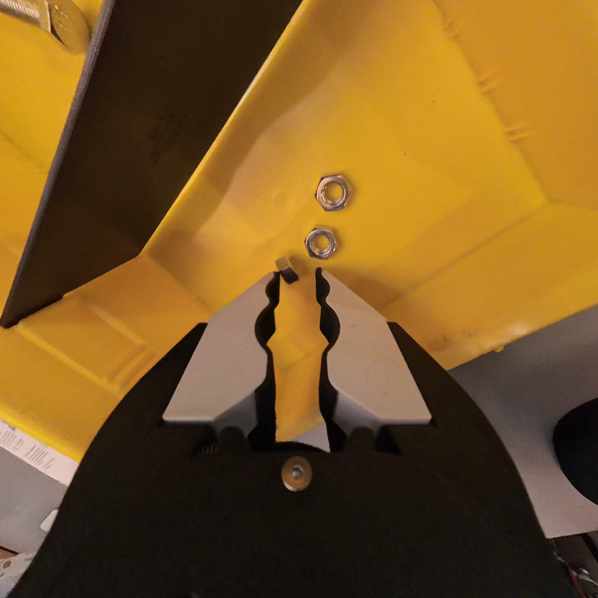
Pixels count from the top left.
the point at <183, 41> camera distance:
67 mm
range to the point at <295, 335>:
184 mm
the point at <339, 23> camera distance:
100 mm
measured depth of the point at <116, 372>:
120 mm
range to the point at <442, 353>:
111 mm
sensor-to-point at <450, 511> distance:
44 mm
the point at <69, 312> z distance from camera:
120 mm
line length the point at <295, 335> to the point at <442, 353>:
99 mm
